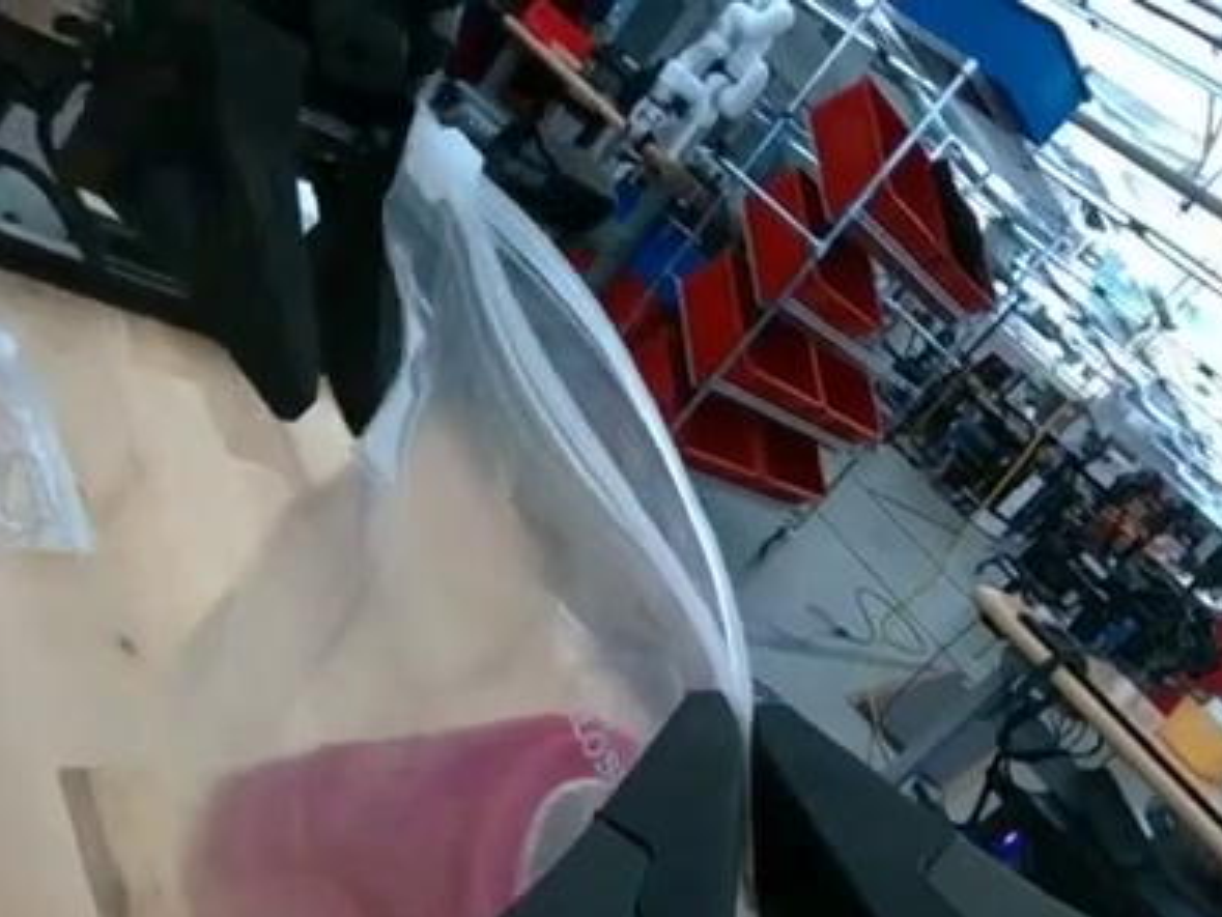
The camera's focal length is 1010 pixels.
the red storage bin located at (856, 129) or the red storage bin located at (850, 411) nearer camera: red storage bin located at (856, 129)
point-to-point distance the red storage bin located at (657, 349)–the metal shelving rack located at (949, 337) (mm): 1267
